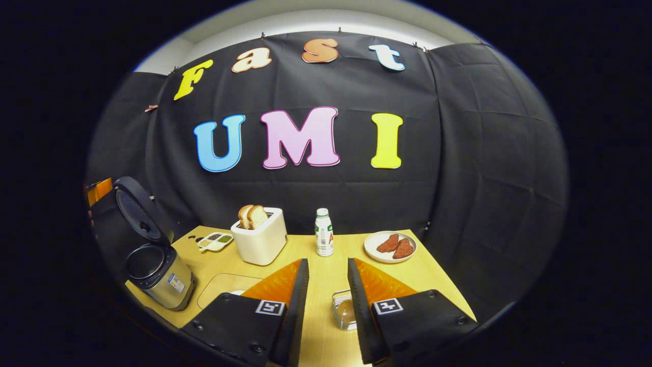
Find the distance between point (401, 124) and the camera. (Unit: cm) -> 73.2 cm
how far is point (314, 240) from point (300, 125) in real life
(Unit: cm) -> 58.9 cm
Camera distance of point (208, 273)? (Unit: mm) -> 369 mm
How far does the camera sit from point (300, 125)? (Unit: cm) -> 69.8 cm
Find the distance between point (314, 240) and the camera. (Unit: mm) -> 674 mm
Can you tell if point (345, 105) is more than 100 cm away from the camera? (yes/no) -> no
